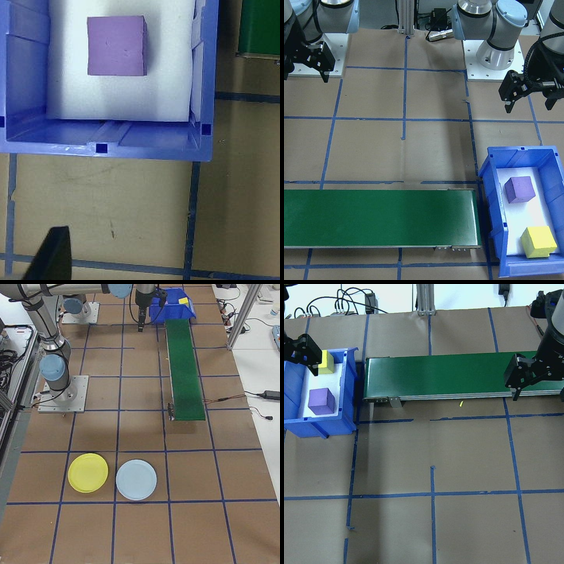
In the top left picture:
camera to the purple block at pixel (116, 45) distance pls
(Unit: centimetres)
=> About 37.1cm.
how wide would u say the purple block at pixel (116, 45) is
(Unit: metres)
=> About 0.059m.
